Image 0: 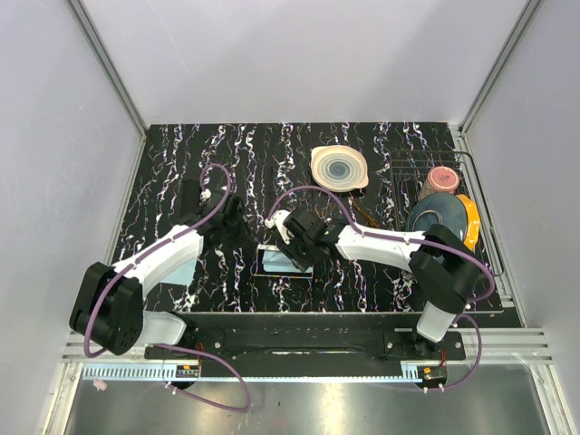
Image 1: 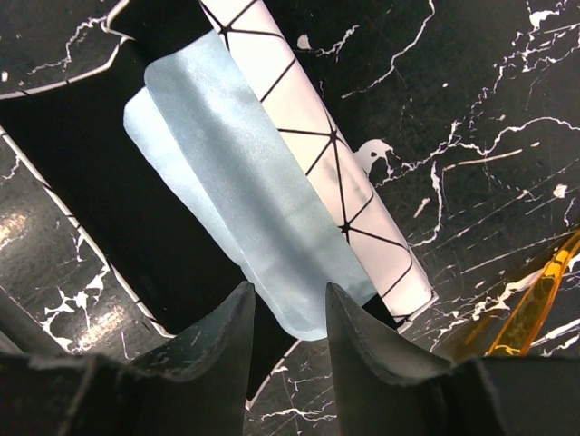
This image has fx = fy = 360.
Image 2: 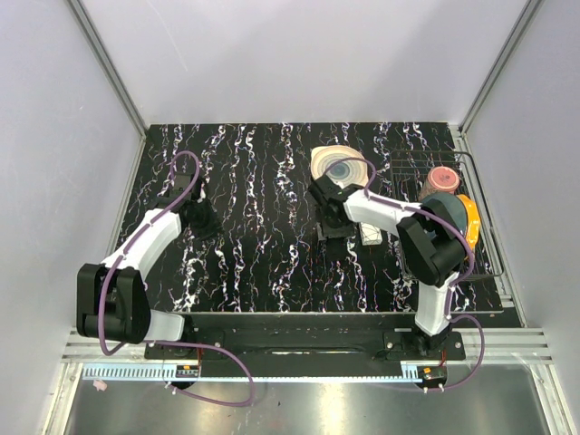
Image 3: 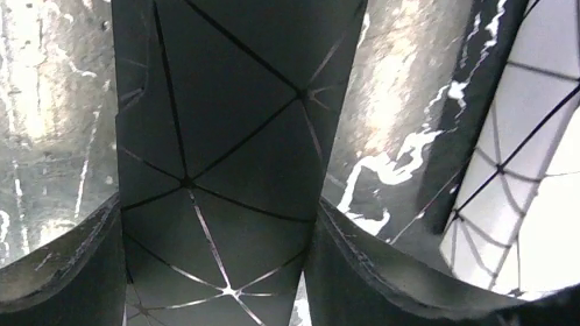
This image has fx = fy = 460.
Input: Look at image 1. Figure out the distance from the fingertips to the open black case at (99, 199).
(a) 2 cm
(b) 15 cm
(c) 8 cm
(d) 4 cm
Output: (c) 8 cm
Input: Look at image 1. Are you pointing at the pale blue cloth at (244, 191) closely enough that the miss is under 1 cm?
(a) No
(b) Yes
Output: (a) No
